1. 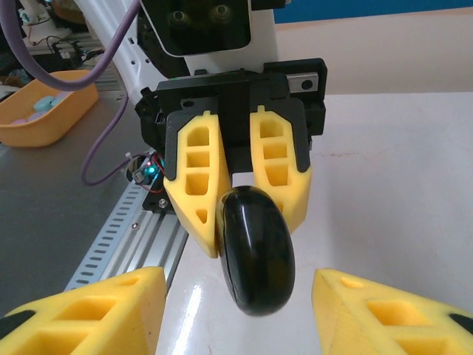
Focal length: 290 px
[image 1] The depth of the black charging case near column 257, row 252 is 9 cm.
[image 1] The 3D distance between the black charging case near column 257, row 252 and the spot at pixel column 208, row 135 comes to 7 cm.
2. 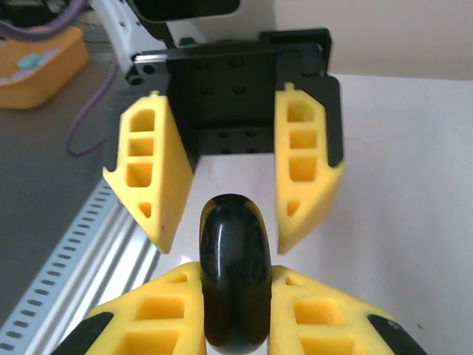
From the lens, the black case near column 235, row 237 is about 8 cm away.
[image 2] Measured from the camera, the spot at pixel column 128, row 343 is 5 cm away.
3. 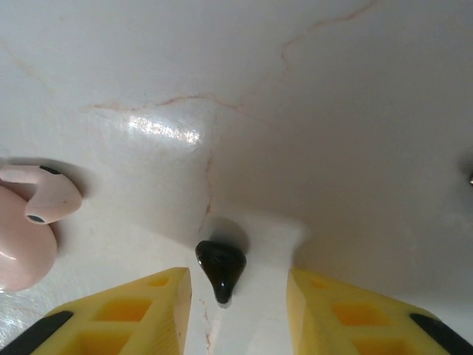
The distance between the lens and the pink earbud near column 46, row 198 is 9 cm.
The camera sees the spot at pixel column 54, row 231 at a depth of 12 cm.
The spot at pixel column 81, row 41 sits 7 cm from the camera.
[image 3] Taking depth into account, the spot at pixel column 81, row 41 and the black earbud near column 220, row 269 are 7 cm apart.
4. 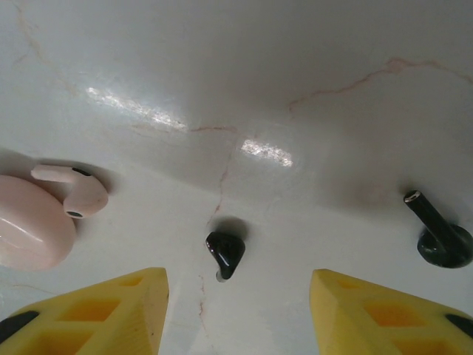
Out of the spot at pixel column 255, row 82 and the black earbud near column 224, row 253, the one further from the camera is the black earbud near column 224, row 253.
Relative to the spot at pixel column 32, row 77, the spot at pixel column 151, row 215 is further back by 3 cm.
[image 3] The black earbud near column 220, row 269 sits 9 cm from the camera.
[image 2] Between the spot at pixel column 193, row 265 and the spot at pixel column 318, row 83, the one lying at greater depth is the spot at pixel column 318, row 83.
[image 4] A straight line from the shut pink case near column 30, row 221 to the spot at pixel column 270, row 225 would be 10 cm long.
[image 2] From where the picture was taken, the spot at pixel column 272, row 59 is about 13 cm away.
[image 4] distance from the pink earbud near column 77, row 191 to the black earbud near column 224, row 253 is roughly 6 cm
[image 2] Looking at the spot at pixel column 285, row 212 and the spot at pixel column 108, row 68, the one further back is the spot at pixel column 108, row 68.
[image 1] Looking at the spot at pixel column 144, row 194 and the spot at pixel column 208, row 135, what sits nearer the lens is the spot at pixel column 208, row 135.
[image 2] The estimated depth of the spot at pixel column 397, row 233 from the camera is 34 cm.
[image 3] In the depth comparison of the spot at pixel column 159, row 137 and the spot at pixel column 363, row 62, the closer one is the spot at pixel column 363, row 62.
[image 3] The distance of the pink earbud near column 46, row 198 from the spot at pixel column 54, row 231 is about 3 cm.
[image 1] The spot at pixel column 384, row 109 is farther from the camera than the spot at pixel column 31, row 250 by 12 cm.
